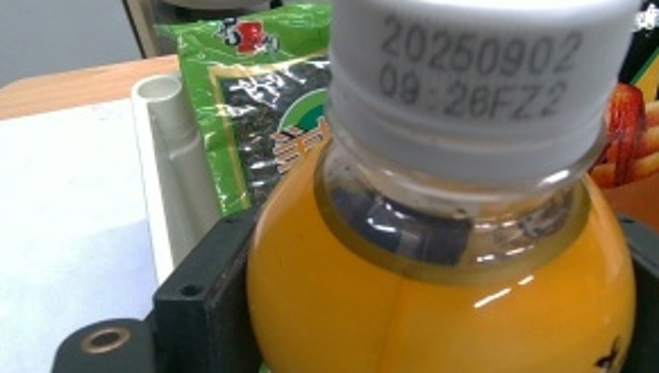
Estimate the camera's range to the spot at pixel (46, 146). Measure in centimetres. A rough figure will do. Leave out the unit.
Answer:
31
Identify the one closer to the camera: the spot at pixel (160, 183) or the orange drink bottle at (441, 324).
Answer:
orange drink bottle at (441, 324)
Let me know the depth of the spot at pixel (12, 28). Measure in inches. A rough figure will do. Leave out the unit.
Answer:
47
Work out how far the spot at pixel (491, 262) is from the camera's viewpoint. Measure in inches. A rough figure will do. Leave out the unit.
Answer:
2
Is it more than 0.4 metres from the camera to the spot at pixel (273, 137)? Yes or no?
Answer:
no
